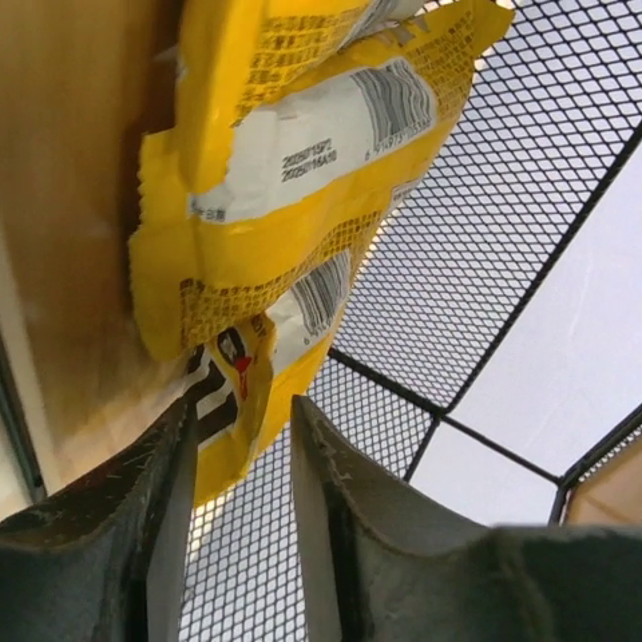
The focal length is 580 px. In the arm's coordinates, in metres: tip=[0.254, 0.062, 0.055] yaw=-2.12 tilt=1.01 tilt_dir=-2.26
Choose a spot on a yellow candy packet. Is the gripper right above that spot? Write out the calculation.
Yellow candy packet: pixel (252, 40)
Spot straight below the gripper: (243, 404)
Offset right in the image ≈ 0.006 m
Offset up in the image ≈ 0.093 m
Image right, in the arm's axes = (cos(yaw), sin(yaw)) = (cos(-2.12), sin(-2.12)) = (-0.522, -0.853)
Image up, in the arm's axes = (-sin(yaw), cos(yaw)) = (0.853, -0.522)
Move = offset right × image right + offset up × image up = 0.006 × (-0.522, -0.853) + 0.093 × (0.853, -0.522) = (0.076, -0.054) m
New position = tip + move = (0.254, 0.062) + (0.076, -0.054) = (0.330, 0.008) m
Distance to move = √(0.076² + (-0.054)²) = 0.093 m
Lined up (within 0.02 m)? 0.093 ≥ 0.02, so no
